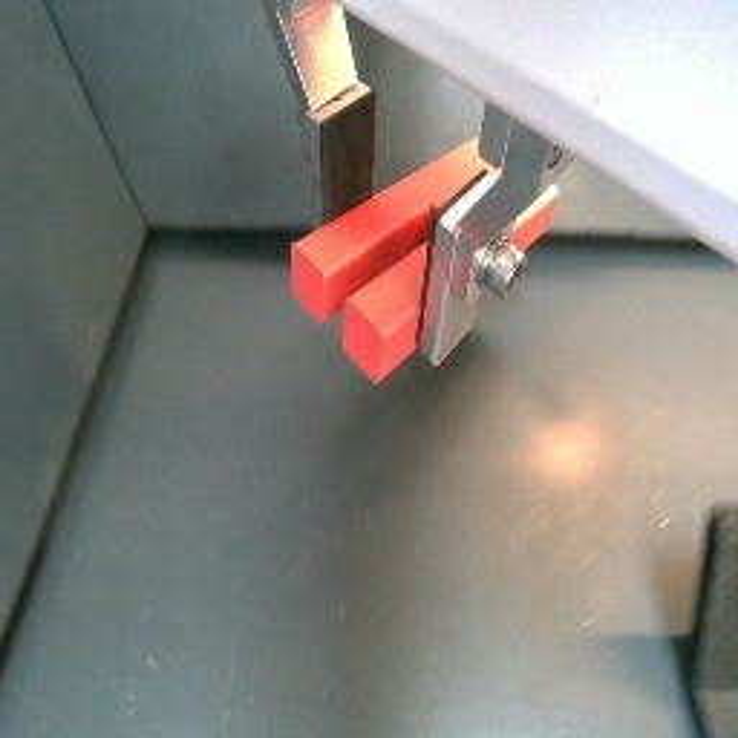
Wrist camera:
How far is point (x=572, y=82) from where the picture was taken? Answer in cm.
6 centimetres or so.
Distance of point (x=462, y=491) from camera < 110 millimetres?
No
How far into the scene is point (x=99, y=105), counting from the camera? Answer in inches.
Approximately 8 inches.
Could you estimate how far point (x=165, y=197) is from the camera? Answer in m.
Roughly 0.22 metres.
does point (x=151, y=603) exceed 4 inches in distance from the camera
Yes
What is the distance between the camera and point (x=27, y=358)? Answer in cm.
Maybe 16 centimetres.
